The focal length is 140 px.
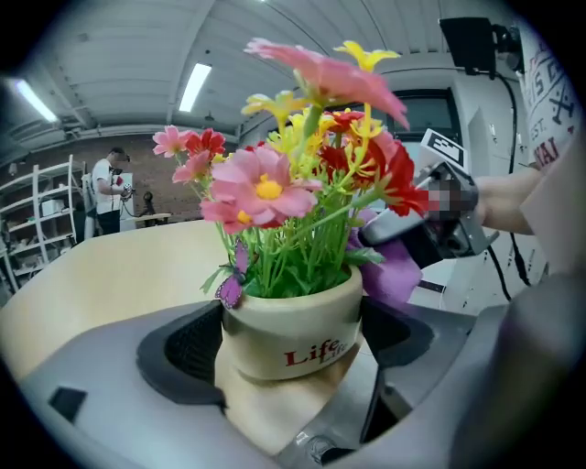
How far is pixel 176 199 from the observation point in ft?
9.234

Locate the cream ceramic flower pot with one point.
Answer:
(293,316)

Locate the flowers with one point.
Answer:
(302, 183)

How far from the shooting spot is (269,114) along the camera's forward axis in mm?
2461
